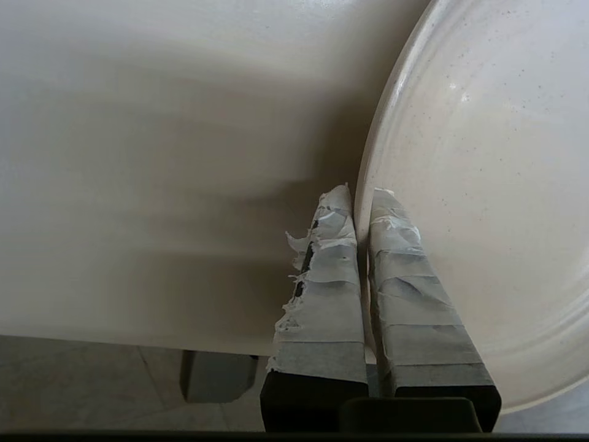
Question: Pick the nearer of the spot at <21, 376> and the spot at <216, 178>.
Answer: the spot at <216, 178>

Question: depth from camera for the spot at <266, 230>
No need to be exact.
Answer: approx. 17 centimeters

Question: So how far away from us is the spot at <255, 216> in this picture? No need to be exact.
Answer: approx. 17 centimeters

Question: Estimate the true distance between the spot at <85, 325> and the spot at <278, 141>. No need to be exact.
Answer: approx. 11 centimeters

